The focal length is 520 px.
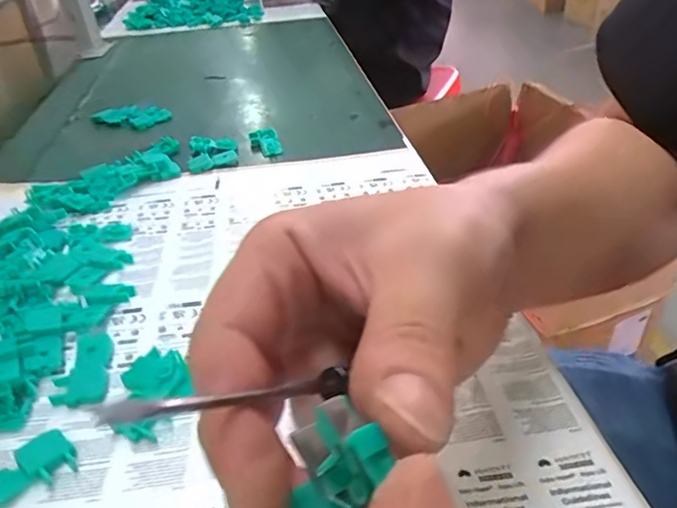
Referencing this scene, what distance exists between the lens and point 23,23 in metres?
1.696

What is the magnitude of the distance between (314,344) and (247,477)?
6.2 centimetres

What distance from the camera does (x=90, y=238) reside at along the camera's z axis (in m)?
0.369

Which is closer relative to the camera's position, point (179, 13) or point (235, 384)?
point (235, 384)

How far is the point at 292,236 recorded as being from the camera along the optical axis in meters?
0.150

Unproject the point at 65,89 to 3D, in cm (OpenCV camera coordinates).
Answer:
(-39.2, -23.6, 74.6)

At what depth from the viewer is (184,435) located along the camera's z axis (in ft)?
0.790

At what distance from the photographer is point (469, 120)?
3.454 feet

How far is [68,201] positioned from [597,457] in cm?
38.7

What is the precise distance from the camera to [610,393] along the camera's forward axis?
343mm

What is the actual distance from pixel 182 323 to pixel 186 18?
0.798 meters

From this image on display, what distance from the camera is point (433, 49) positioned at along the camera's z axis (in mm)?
1168

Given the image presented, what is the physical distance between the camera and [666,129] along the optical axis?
1.074 feet

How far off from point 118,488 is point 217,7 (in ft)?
2.999

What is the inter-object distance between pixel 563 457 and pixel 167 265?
0.258 meters

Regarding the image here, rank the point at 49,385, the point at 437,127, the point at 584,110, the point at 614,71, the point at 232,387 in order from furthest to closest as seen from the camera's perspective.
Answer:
the point at 437,127 > the point at 584,110 > the point at 614,71 > the point at 49,385 > the point at 232,387

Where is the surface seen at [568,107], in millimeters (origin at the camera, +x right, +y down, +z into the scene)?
(424, -271, 959)

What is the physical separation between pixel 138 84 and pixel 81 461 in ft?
2.226

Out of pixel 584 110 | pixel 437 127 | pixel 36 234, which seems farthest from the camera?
pixel 437 127

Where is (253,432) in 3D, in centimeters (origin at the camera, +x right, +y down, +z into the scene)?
(-1.7, 3.7, 10.7)

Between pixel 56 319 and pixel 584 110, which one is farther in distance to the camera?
pixel 584 110

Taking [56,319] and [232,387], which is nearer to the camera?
[232,387]

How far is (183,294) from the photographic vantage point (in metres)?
0.320
